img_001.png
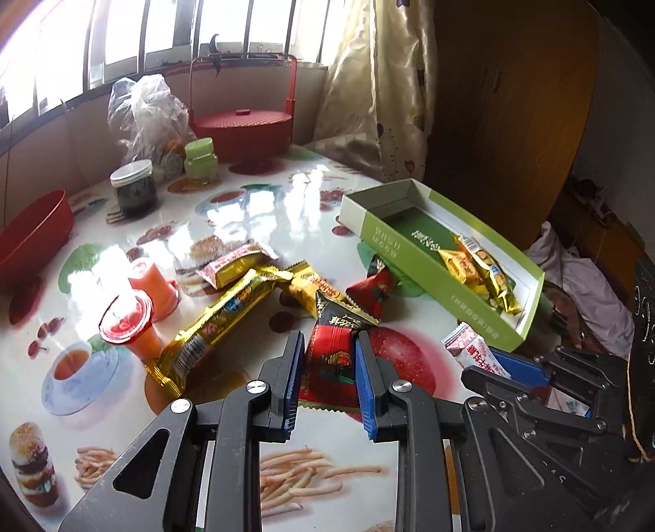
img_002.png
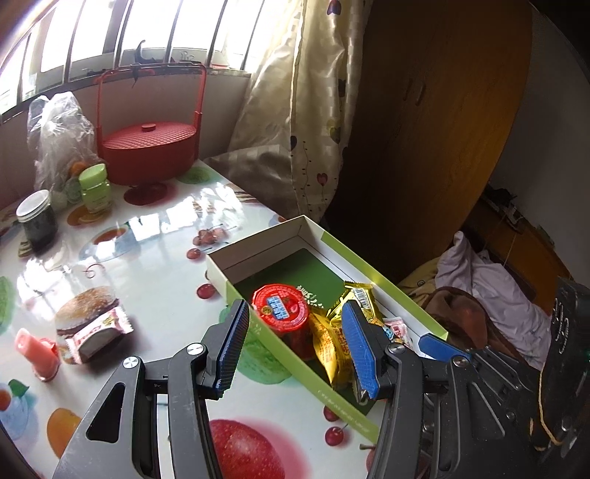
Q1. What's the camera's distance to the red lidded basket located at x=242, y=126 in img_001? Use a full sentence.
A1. The red lidded basket located at x=242, y=126 in img_001 has a depth from the camera of 14.9 inches.

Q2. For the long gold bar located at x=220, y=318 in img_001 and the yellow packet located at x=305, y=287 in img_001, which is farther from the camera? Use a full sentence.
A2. Of the long gold bar located at x=220, y=318 in img_001 and the yellow packet located at x=305, y=287 in img_001, the one sitting further away is the yellow packet.

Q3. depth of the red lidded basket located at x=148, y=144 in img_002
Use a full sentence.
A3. From where the picture was taken, the red lidded basket located at x=148, y=144 in img_002 is about 12.2 inches away.

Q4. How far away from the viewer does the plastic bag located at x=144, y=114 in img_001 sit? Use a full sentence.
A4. The estimated depth of the plastic bag located at x=144, y=114 in img_001 from the camera is 10.8 inches.

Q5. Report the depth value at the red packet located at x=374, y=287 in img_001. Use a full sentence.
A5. The distance between the lens and the red packet located at x=374, y=287 in img_001 is 8.1 inches.

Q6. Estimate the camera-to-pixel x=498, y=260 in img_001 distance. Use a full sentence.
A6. In camera coordinates, pixel x=498, y=260 in img_001 has a depth of 11.4 inches.

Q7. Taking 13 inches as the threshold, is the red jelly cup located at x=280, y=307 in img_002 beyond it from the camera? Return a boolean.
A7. false

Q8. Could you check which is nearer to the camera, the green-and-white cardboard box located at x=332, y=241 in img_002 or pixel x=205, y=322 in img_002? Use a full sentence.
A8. Between the green-and-white cardboard box located at x=332, y=241 in img_002 and pixel x=205, y=322 in img_002, the lens is nearest to pixel x=205, y=322 in img_002.

